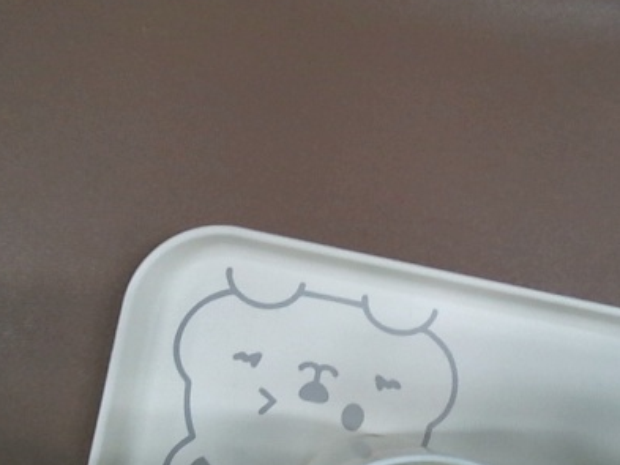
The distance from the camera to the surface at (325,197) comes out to 23.0 centimeters.
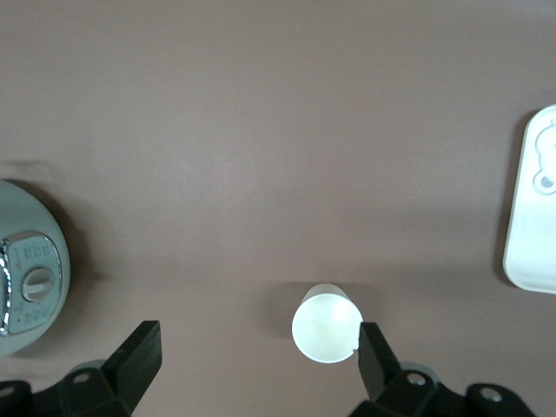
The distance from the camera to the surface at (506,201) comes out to 41.2 centimeters.
